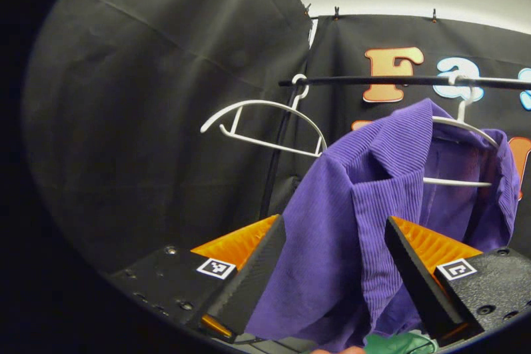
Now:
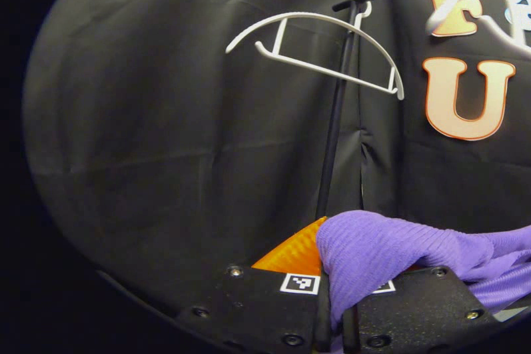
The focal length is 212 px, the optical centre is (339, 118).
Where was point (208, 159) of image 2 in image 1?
[169, 192]
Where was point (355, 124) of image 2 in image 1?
[289, 171]
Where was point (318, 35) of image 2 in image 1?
[265, 91]
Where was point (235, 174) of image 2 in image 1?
[188, 206]
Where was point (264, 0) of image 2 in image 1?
[225, 59]
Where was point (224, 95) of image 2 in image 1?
[184, 141]
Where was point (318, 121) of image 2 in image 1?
[256, 166]
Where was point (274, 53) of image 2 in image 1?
[232, 133]
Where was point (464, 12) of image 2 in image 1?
[395, 80]
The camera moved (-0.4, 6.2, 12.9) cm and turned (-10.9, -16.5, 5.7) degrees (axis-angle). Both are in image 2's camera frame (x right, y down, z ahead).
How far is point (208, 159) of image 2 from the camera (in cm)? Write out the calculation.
Same point in image 1: (169, 192)
Lens distortion: too large to triangulate
Estimated depth ≈ 37.2 cm
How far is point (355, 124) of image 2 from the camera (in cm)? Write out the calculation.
Same point in image 1: (289, 171)
Lens distortion: too large to triangulate
Estimated depth ≈ 85.3 cm
